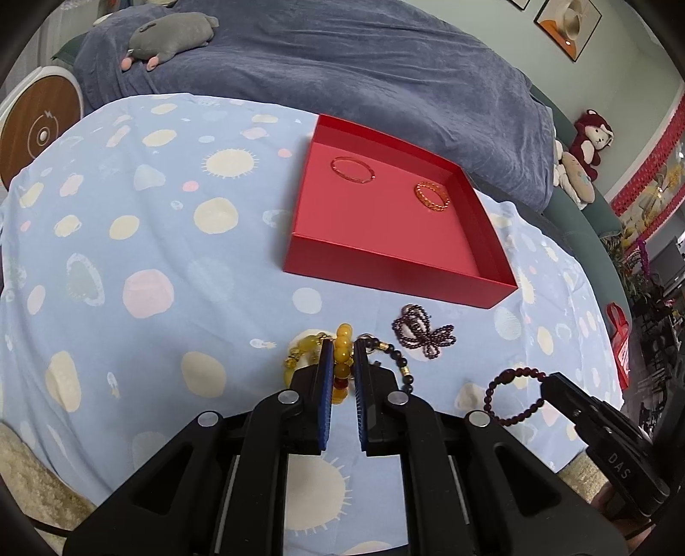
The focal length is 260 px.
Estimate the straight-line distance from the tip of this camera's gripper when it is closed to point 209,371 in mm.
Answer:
100

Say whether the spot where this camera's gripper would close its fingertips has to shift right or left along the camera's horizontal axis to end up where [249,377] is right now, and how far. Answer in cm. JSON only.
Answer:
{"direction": "left", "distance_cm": 6.5}

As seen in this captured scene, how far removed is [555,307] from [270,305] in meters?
0.458

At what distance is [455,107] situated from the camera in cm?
97.4

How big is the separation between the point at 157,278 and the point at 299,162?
0.226 m

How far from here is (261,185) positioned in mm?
271

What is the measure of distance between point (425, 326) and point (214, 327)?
0.180 meters

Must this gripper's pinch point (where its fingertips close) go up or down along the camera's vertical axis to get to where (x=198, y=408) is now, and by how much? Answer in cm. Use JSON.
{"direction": "down", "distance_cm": 5.2}

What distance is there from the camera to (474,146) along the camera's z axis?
0.868 meters

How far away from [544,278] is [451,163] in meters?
0.275

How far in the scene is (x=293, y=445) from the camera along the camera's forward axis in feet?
0.213

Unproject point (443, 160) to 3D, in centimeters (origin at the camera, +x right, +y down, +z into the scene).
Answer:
(16.0, -18.8, 36.9)

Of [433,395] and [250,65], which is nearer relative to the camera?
[433,395]

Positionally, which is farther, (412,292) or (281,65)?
(281,65)

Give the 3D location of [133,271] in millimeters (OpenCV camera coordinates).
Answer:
(-176, -5, 170)

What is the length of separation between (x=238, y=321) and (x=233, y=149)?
23.8 centimetres

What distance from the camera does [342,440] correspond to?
0.160 metres

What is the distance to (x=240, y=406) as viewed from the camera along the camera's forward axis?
0.498ft

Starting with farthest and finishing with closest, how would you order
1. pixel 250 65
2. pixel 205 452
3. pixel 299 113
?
pixel 250 65 > pixel 299 113 > pixel 205 452

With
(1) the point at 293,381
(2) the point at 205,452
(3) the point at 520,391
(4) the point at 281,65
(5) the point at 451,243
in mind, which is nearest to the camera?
(2) the point at 205,452

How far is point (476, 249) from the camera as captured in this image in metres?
0.320

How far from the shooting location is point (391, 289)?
243mm

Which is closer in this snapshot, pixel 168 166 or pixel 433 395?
pixel 433 395

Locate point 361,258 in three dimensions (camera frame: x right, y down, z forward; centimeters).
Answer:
(1.4, -1.5, 20.3)

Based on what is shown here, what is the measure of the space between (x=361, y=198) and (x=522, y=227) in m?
0.396

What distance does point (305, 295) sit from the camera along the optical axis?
21.6 centimetres

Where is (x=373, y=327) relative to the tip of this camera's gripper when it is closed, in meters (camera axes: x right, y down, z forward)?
(0.026, 0.008, 0.090)
